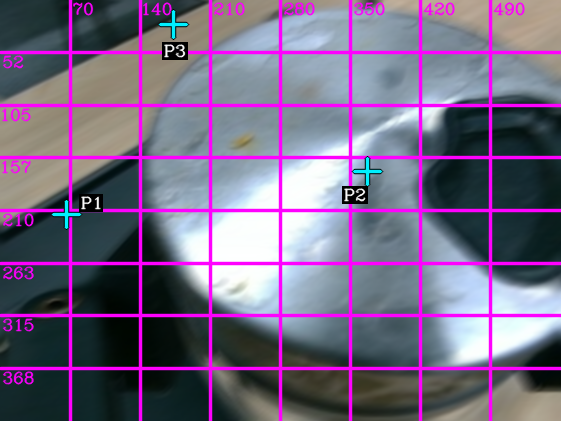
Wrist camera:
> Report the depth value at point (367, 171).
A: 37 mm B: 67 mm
B
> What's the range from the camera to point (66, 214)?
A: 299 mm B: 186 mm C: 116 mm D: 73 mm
A
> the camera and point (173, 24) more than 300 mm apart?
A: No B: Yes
B
